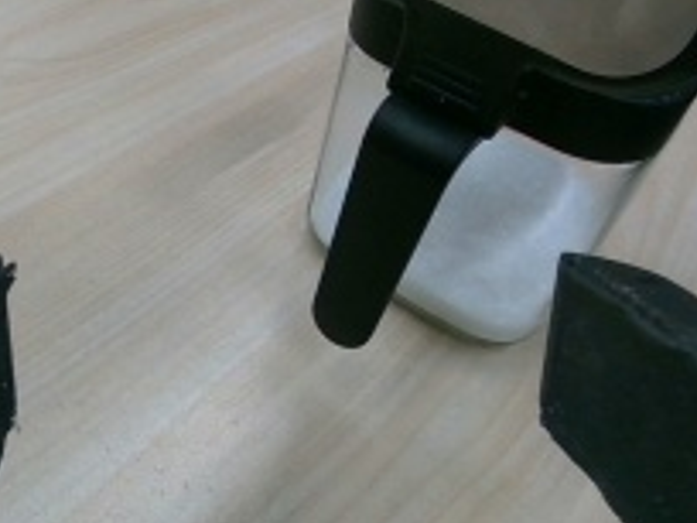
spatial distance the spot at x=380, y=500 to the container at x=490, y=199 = 0.07 m
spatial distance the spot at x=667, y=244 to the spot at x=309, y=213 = 0.12 m
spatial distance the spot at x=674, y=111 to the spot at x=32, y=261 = 0.15 m
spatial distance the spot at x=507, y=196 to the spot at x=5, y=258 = 0.13 m
